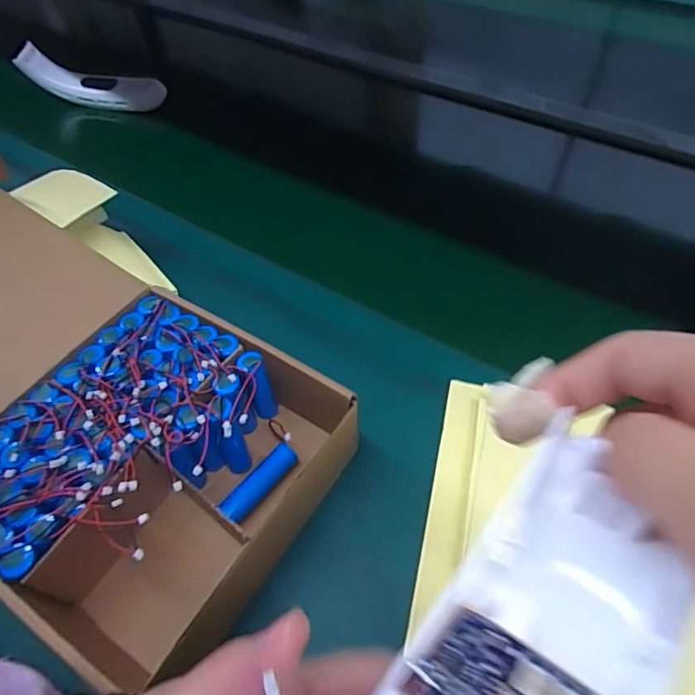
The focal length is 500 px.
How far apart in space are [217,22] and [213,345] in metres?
0.79

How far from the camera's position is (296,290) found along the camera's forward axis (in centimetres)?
47.1

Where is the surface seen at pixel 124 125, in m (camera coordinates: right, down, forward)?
(-0.329, -0.328, 0.736)

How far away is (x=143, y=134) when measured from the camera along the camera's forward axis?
2.440ft

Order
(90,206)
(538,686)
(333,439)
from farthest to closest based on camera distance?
(90,206)
(333,439)
(538,686)

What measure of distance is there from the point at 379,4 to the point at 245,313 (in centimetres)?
94.7

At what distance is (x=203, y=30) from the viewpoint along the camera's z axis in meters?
0.93

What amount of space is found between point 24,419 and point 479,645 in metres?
0.32

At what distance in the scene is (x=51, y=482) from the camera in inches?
11.62

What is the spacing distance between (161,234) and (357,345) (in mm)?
259

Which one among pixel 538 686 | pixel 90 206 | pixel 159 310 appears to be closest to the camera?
pixel 538 686

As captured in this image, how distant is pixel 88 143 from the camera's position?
0.78 metres

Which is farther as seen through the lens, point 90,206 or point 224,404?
point 90,206

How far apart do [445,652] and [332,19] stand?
4.072 ft

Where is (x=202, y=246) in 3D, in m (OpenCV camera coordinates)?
(-0.153, -0.107, 0.524)

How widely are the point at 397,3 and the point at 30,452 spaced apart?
1.15 metres

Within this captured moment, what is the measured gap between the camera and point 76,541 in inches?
12.77

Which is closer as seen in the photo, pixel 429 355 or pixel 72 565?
pixel 72 565

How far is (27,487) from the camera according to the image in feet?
0.97

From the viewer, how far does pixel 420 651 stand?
0.12 metres

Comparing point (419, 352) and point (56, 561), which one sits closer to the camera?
point (56, 561)

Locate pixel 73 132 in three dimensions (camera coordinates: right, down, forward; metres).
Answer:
(-0.423, -0.332, 0.769)

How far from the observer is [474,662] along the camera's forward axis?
115 millimetres
